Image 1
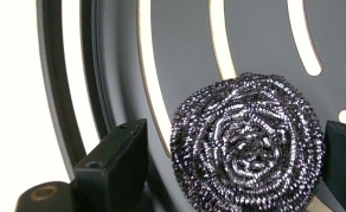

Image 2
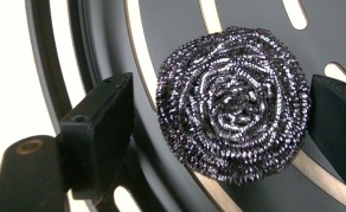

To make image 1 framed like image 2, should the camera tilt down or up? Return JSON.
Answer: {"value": "down"}
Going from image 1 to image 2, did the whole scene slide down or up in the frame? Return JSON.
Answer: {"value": "up"}
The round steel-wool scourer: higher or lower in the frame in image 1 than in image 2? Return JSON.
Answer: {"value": "lower"}
